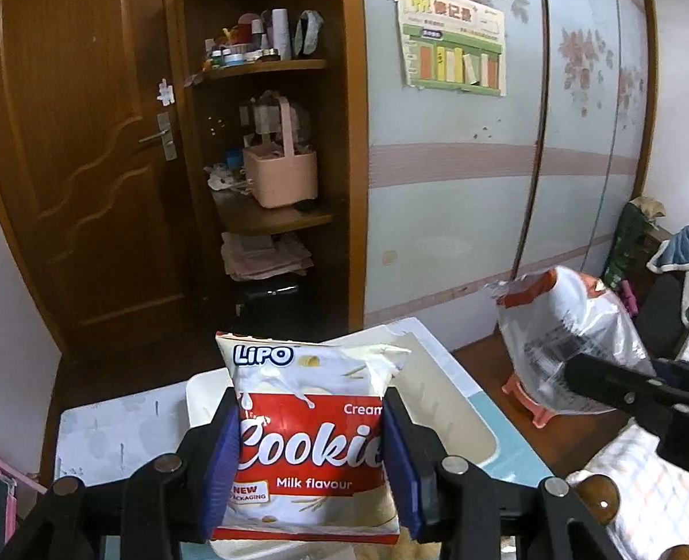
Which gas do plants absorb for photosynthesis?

Carbon dioxide

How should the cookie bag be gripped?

Gently by its sides, without crushing it.

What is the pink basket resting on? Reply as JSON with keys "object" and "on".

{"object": "pink basket", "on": "wooden corner shelf"}

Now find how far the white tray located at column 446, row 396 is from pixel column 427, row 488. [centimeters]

approximately 38.1 centimeters

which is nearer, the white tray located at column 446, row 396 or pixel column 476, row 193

the white tray located at column 446, row 396

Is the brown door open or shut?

The brown door is shut.

